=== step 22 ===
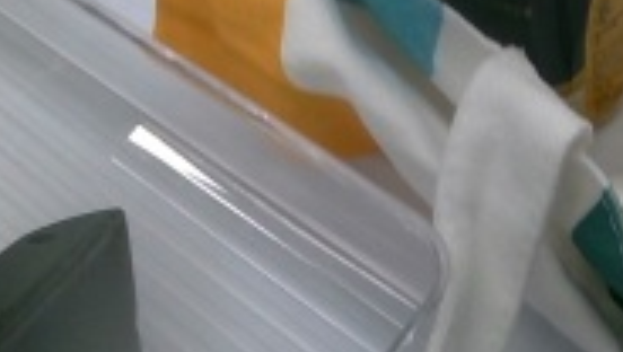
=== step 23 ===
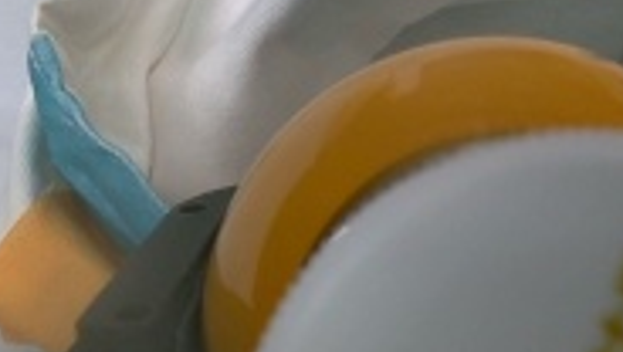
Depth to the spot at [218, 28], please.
About 0.176 m.
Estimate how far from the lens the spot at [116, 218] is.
About 0.165 m.
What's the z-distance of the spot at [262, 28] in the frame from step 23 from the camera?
About 0.162 m.
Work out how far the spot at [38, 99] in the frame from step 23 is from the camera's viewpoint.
About 0.156 m.
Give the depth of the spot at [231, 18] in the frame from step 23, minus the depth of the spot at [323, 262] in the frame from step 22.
-0.041 m.
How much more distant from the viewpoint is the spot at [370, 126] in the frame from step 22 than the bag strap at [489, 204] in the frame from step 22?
About 0.025 m.
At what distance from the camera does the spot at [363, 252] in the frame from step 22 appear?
About 0.213 m.
